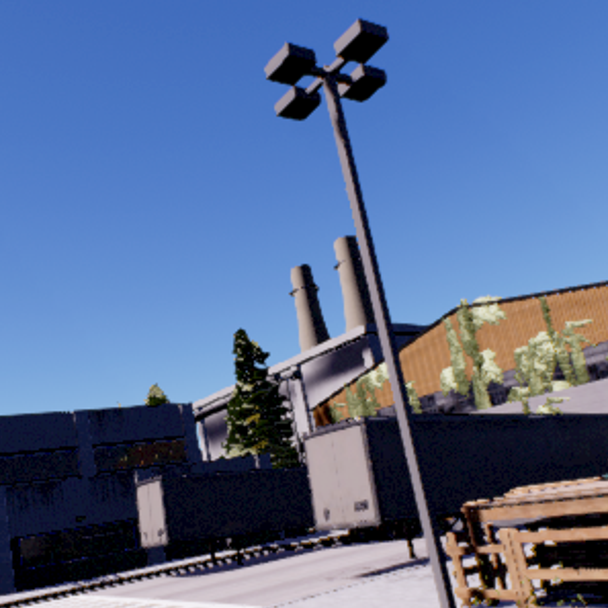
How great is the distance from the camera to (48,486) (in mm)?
30074

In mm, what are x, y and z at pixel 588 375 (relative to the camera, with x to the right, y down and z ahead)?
(11537, 3245, 29534)

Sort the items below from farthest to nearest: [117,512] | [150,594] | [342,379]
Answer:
[342,379]
[117,512]
[150,594]

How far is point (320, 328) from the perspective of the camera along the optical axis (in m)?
75.8

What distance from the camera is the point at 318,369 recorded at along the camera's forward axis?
65.1m

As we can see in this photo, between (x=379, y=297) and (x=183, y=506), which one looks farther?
(x=183, y=506)

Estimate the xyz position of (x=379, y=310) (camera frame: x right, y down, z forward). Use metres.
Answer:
(1.23, 0.18, 11.84)

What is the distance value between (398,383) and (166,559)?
2596cm

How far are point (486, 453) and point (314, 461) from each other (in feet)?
17.0

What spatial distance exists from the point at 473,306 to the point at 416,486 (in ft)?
76.9

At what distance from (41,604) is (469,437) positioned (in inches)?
668

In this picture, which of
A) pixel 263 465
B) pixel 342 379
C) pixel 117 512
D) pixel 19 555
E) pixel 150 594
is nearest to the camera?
pixel 150 594

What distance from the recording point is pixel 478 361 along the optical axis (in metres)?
33.2

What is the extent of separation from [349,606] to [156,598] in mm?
10029

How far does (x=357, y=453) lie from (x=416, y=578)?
386 cm

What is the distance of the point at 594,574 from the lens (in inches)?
369

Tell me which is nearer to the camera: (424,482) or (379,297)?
(424,482)

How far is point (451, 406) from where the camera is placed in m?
34.4

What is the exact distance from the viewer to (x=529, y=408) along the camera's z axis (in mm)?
30889

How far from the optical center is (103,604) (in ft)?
65.9

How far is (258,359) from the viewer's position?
146ft

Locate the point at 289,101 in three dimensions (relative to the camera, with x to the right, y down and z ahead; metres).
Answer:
(-0.40, -3.83, 13.51)

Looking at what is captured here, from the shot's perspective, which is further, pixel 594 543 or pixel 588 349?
pixel 588 349
